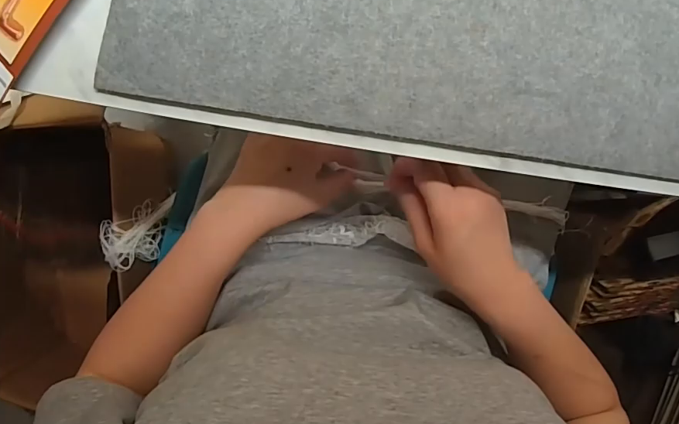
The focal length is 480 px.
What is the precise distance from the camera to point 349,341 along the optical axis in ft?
1.139

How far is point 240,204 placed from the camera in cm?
39.5

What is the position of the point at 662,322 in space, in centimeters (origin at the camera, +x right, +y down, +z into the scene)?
(54.7, 21.7, 66.5)

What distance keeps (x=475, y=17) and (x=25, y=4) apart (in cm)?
31.8

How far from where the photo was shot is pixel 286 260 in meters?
0.437

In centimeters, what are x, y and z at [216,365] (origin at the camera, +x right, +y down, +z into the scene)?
(-7.5, 9.8, 28.0)

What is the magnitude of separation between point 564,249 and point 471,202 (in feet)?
1.377

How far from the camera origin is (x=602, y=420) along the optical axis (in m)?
0.375

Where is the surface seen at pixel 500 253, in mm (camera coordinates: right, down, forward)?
(124, 35, 355)

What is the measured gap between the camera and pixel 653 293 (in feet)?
2.165

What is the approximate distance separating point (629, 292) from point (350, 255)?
516 millimetres

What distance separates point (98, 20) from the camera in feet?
0.887

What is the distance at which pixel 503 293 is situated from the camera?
0.357m

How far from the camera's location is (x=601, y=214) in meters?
0.657

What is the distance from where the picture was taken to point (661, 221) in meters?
0.625
